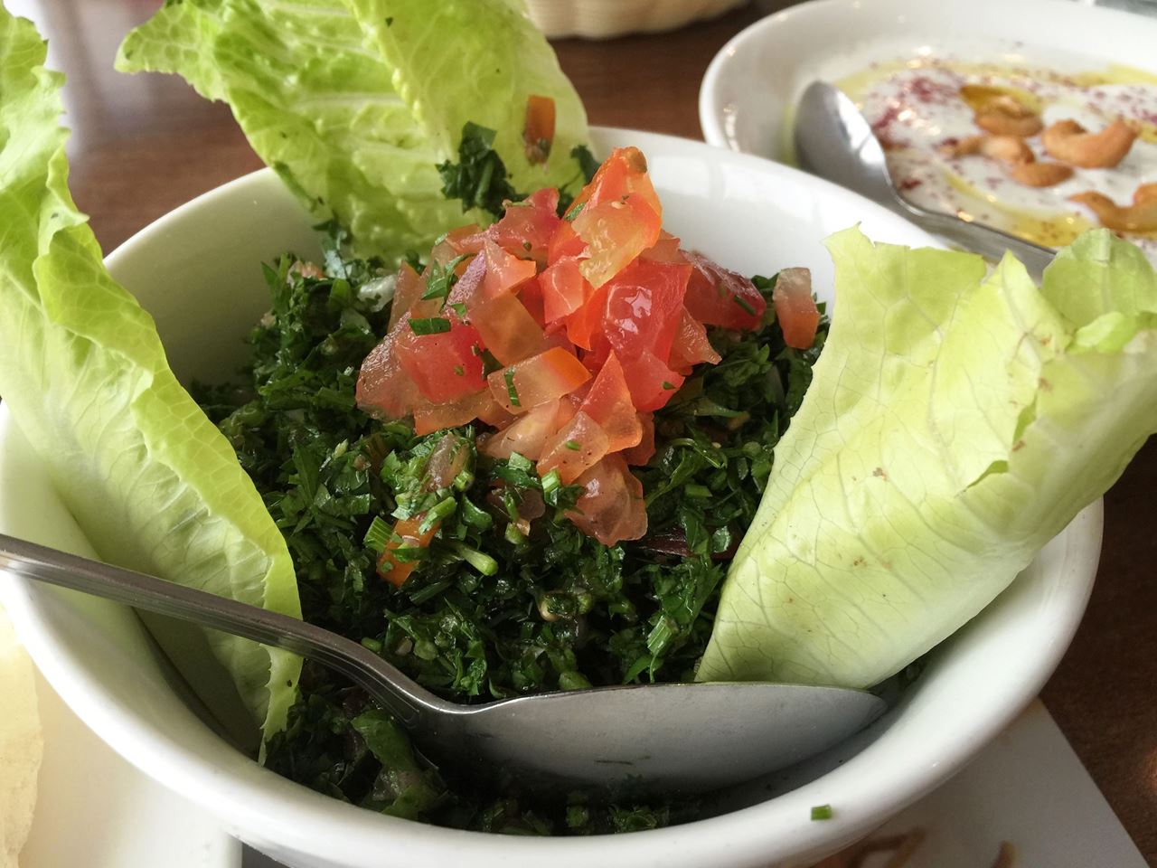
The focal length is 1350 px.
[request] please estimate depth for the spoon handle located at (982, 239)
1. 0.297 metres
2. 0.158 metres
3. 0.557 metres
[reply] 1
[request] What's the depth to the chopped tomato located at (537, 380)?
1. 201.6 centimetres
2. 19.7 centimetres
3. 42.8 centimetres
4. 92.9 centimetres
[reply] 2
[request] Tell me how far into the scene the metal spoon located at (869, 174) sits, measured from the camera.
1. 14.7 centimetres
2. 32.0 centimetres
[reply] 2
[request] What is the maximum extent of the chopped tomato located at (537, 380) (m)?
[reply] 0.014 metres
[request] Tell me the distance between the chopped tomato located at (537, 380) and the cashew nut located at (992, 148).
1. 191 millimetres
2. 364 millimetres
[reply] 1
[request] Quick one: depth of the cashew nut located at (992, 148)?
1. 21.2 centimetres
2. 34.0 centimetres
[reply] 2
